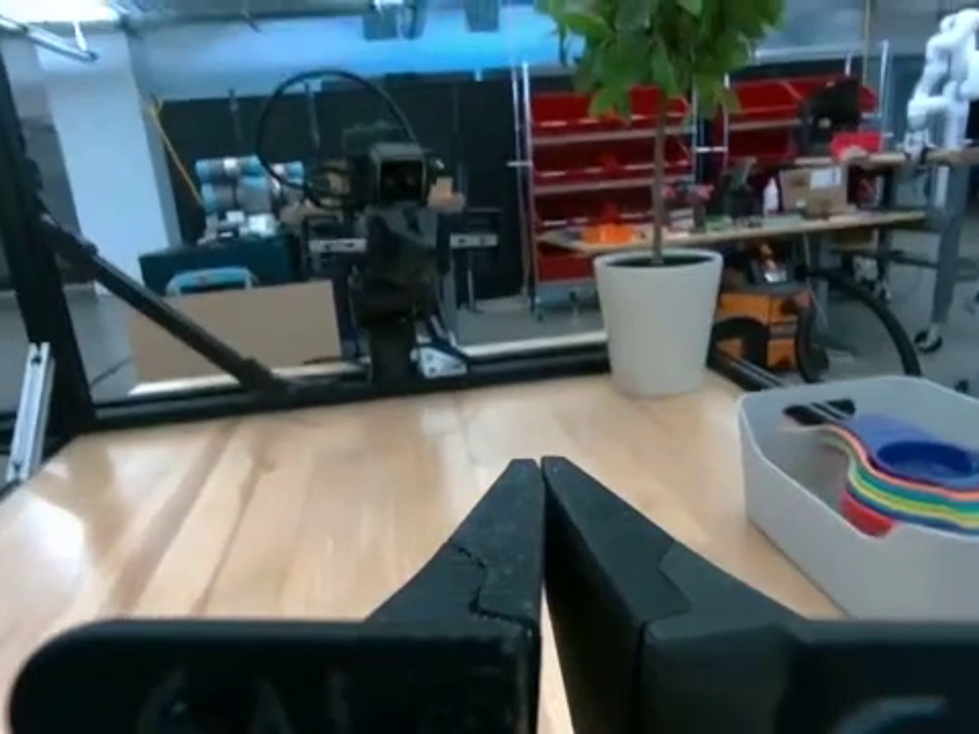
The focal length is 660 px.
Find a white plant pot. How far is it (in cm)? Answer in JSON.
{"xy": [655, 296], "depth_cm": 64.4}
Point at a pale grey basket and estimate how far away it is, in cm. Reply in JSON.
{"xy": [912, 573], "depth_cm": 29.9}
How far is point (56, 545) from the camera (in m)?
0.495
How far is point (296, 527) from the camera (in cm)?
49.7
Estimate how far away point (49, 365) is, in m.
0.666
